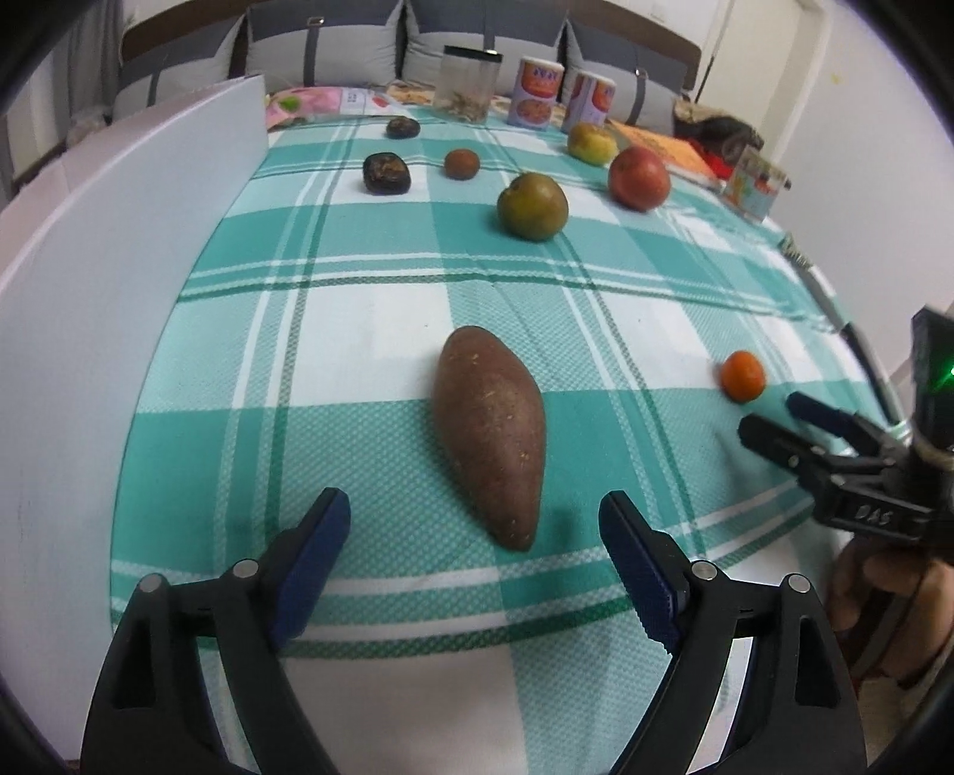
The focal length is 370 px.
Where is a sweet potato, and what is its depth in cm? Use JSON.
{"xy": [491, 431], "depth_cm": 11.9}
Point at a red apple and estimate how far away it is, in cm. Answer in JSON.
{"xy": [638, 177], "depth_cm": 28.2}
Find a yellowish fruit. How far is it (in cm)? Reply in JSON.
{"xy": [591, 143], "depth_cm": 36.0}
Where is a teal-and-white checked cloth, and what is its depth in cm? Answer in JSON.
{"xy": [370, 334], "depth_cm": 17.1}
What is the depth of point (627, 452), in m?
0.155
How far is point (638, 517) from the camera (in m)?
0.095
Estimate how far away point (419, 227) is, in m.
0.230
